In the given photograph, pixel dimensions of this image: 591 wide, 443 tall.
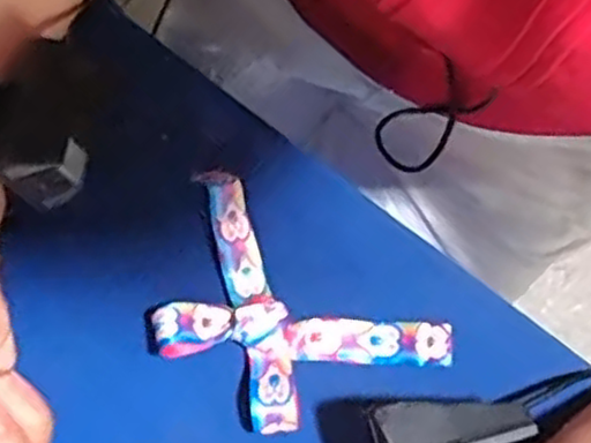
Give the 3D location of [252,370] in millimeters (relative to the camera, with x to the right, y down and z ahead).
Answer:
(-20, 67, 366)

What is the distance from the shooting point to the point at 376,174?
55.8 cm

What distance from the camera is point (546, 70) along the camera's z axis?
32.2 centimetres

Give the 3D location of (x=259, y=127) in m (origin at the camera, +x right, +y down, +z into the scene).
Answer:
(-0.018, -0.046, 0.398)

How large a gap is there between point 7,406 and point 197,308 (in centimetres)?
9.7

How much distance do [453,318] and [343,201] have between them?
0.08m

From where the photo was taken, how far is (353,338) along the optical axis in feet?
1.24

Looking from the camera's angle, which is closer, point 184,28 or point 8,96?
point 8,96

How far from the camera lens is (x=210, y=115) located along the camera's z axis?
0.39 metres

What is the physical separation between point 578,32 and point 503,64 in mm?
41

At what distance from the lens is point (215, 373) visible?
37.9 centimetres

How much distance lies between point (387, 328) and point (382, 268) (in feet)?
0.10

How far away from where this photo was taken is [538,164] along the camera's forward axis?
1.734 ft

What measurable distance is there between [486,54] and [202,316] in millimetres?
168

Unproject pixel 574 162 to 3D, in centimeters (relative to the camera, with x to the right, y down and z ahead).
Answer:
(17.8, -3.8, 53.1)

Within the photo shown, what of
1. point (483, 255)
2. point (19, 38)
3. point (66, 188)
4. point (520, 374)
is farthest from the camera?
point (483, 255)

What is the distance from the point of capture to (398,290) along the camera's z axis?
38.9 cm

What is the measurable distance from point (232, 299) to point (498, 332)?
0.412ft

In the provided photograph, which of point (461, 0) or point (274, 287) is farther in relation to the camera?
point (274, 287)

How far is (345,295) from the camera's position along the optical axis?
0.38 meters

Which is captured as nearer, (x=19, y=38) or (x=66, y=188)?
(x=66, y=188)

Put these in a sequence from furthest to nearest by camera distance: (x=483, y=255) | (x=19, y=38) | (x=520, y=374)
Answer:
(x=483, y=255), (x=520, y=374), (x=19, y=38)

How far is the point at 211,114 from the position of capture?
0.39m
